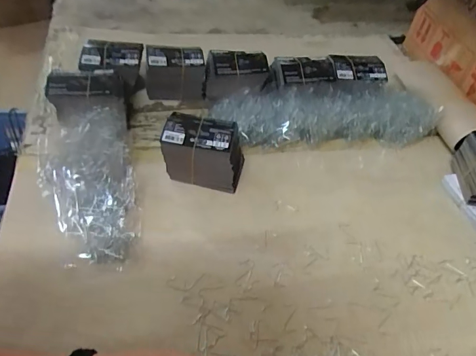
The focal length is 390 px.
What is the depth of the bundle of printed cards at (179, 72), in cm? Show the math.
Endpoints: (146, 72), (205, 72)
Physical size ≈ 10.7 cm
Apparent size = 205 - 146 = 59 px
Distance = focal length * physical size / apparent size = 390 * 10.7 / 59 = 70.7 cm
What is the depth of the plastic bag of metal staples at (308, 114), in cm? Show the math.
Endpoints: (208, 116), (437, 113)
Physical size ≈ 40.4 cm
Apparent size = sqrt((437 - 208)^2 + (116 - 113)^2) = 229 px
Distance = focal length * physical size / apparent size = 390 * 40.4 / 229 = 68.8 cm
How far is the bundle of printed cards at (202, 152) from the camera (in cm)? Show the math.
Endpoints: (159, 140), (244, 160)
Physical size ≈ 13.1 cm
Apparent size = sqrt((244 - 159)^2 + (160 - 140)^2) = 87 px
Distance = focal length * physical size / apparent size = 390 * 13.1 / 87 = 58.7 cm
